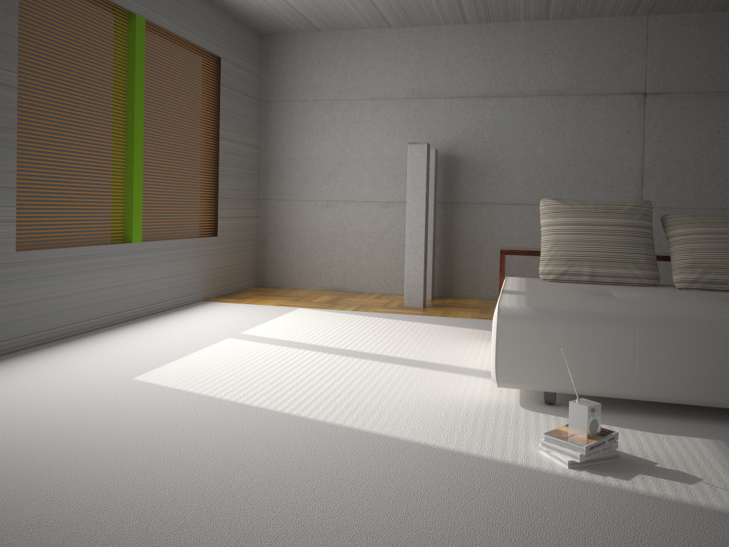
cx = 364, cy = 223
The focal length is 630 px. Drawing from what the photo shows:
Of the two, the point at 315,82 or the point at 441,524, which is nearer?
the point at 441,524

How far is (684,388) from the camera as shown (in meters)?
3.04

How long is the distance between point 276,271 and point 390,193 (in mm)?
1739

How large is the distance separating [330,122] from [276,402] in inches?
193

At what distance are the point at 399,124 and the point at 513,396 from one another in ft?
14.9

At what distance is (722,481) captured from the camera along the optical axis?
2.39 m

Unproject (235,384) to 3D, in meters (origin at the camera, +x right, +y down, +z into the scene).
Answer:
(-0.72, 0.90, 3.53)

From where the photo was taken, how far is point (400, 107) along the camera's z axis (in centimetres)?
742

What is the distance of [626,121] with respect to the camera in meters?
6.80

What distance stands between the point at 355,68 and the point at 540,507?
20.1ft

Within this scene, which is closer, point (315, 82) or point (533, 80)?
point (533, 80)

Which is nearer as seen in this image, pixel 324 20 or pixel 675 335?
pixel 675 335

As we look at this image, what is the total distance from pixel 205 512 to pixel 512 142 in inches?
229

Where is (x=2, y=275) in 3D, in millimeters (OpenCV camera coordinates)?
(-2318, 334, 4029)

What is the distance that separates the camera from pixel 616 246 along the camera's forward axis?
14.3 ft

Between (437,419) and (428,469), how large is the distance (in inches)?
23.4

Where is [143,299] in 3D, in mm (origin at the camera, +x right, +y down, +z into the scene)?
(-1945, 671, 5536)

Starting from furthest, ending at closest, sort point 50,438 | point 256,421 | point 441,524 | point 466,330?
point 466,330 → point 256,421 → point 50,438 → point 441,524

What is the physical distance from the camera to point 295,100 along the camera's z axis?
7.74 metres

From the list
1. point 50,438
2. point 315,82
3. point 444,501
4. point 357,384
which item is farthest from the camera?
point 315,82

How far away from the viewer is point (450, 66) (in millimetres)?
7265

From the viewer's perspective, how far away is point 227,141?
700 cm

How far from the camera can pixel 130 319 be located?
5.36 meters
